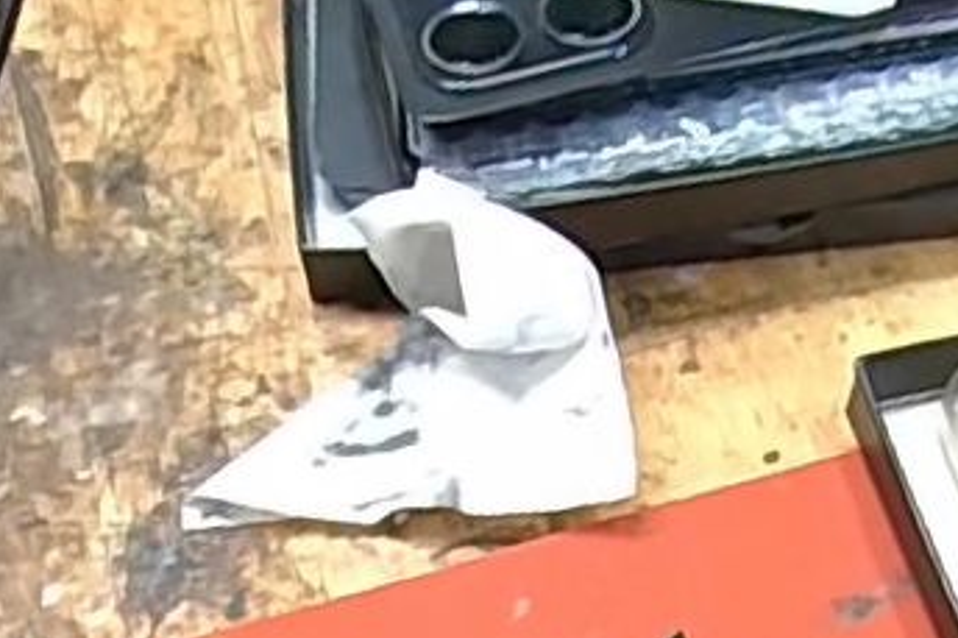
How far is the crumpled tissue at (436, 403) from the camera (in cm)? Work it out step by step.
Edge pixels: (186, 500), (634, 497)
Actual size ≈ 8.1 cm
Size in pixels = √((634 - 186)² + (500 - 497)²) = 448 px
Focal length ≈ 1600 px
Distance from the camera = focal length × actual size / size in pixels = 1600 × 8.1 / 448 = 28.9 cm
